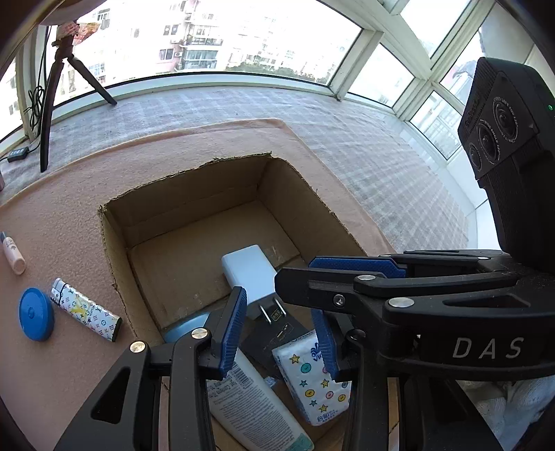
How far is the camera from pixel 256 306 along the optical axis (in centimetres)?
15.7

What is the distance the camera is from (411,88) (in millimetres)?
860

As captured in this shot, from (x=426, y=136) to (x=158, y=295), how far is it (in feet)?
4.964

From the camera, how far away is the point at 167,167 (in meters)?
0.225

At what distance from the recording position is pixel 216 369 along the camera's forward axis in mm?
63

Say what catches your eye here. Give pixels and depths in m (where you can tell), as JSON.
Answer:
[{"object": "lighter", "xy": [87, 309]}, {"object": "white charger", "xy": [248, 274], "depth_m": 0.161}, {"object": "blue disc", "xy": [35, 314]}]

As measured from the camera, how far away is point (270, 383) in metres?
0.144

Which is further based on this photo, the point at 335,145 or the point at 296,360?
the point at 335,145

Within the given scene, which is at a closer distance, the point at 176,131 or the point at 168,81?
the point at 176,131

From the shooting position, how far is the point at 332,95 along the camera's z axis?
63.1 cm

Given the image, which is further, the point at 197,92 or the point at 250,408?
the point at 197,92

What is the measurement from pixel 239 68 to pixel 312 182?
39.4 cm

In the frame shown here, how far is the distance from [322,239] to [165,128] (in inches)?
11.00

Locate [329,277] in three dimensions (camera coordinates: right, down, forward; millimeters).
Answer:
(22, 17, 89)

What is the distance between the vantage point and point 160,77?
1.018 feet

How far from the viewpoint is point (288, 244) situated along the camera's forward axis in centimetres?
22.1

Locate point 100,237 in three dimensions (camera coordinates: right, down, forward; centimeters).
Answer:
(-17.4, 0.1, 15.5)

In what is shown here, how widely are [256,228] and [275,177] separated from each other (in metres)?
0.055
